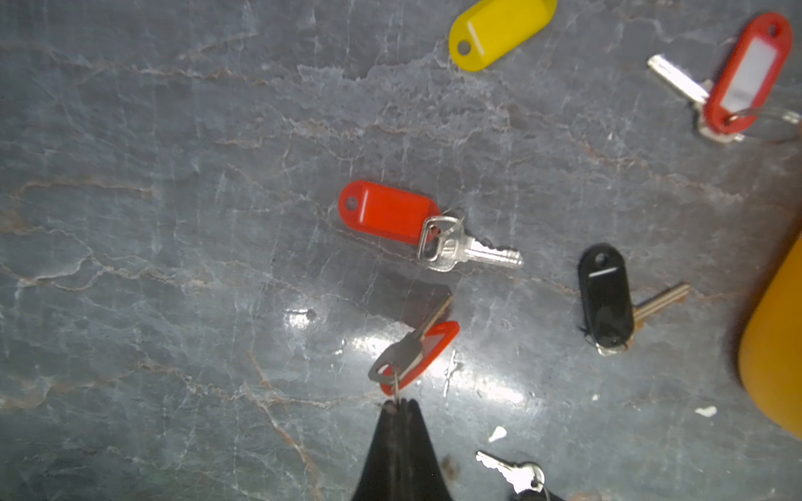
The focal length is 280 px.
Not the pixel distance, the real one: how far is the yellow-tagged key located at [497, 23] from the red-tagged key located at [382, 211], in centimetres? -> 8.8 centimetres
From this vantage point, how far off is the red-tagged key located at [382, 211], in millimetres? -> 130 millimetres
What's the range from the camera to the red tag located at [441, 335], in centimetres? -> 14.2 centimetres
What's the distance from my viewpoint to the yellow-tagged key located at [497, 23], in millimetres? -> 118 millimetres
